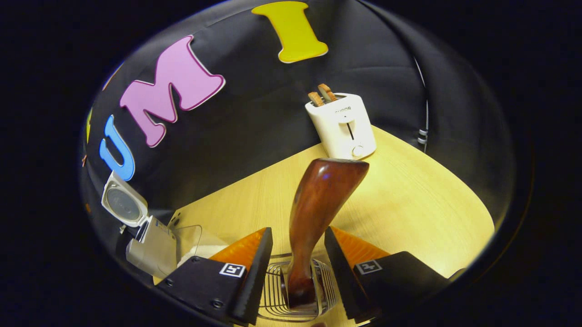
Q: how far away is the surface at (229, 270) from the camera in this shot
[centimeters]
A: approx. 5.8cm
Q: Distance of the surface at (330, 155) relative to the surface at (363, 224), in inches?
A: approx. 7.8in
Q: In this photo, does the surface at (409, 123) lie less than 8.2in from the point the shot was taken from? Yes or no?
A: no
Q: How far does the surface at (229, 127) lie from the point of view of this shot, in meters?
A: approx. 0.399m
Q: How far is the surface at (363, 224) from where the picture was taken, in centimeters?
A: approx. 19.7cm
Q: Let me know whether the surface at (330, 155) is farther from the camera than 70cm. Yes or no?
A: no
